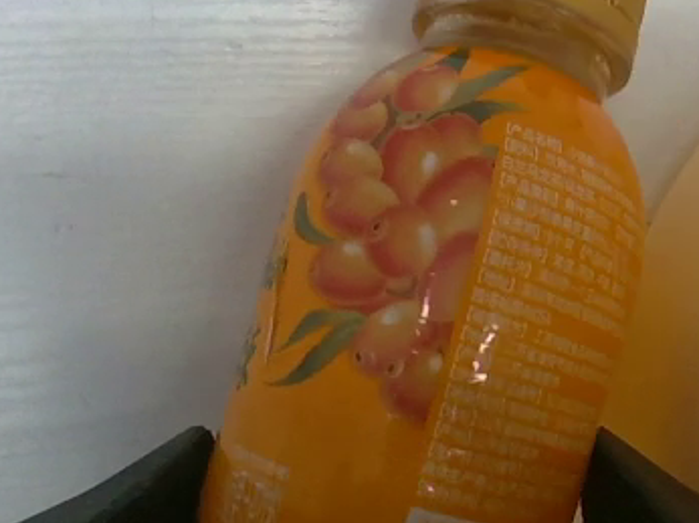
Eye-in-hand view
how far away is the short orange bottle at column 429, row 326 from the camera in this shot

It's 4.2 inches away.

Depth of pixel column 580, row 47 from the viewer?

About 4.9 inches.

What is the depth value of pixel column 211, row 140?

The camera is 6.3 inches from pixel column 211, row 140.

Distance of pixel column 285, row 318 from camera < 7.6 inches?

Yes

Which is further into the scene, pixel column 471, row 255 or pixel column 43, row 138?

The farther one is pixel column 43, row 138.

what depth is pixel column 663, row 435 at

The camera is 5.3 inches from pixel column 663, row 435.

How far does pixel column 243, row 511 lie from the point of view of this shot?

That's 4.4 inches.

